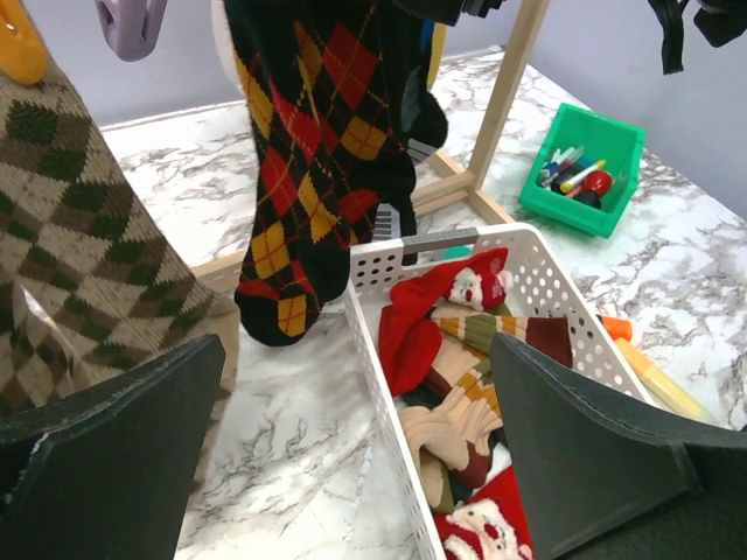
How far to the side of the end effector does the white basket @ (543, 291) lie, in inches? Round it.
7 right
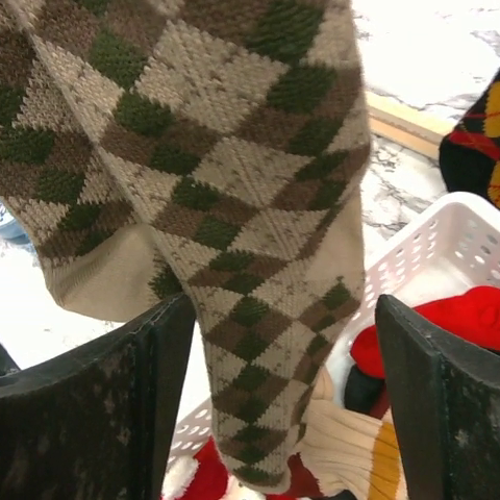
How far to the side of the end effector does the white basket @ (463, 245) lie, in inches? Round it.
5 right
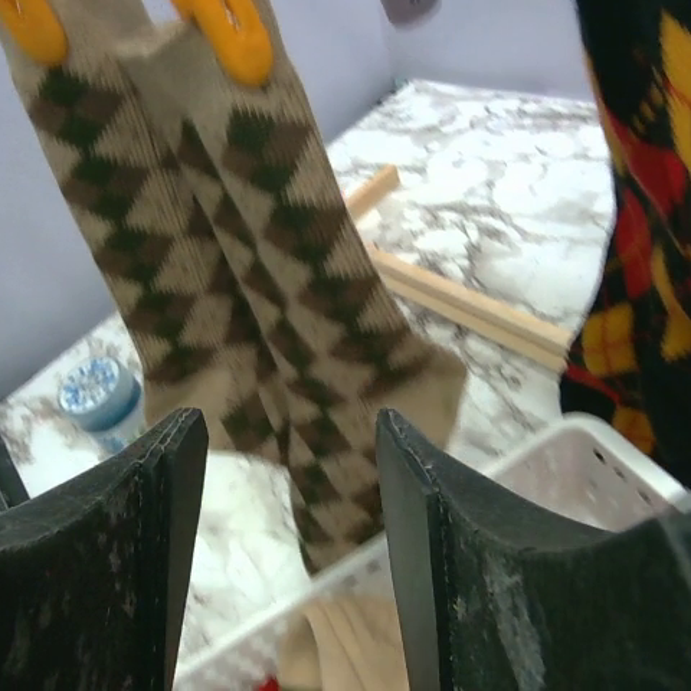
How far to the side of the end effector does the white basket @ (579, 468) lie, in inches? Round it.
6 right
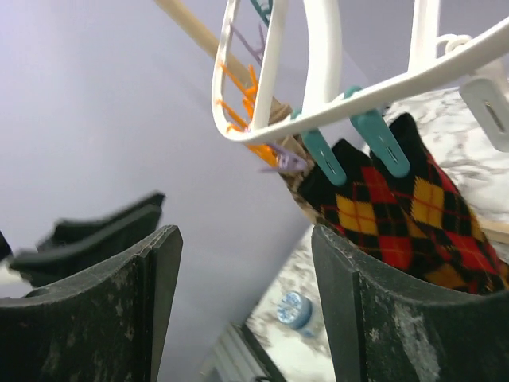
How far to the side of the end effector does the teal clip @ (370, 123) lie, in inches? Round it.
3 right
